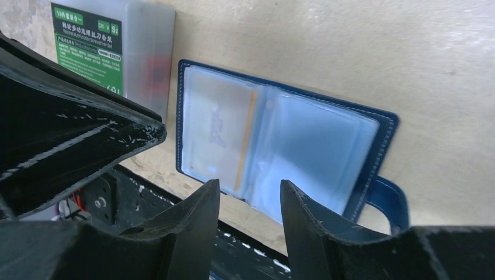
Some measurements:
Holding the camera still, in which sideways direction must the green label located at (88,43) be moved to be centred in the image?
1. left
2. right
2. right

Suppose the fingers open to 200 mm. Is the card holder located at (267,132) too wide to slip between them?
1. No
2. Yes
1. No

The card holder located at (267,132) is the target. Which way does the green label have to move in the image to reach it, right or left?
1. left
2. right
2. right

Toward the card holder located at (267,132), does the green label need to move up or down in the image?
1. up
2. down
2. down

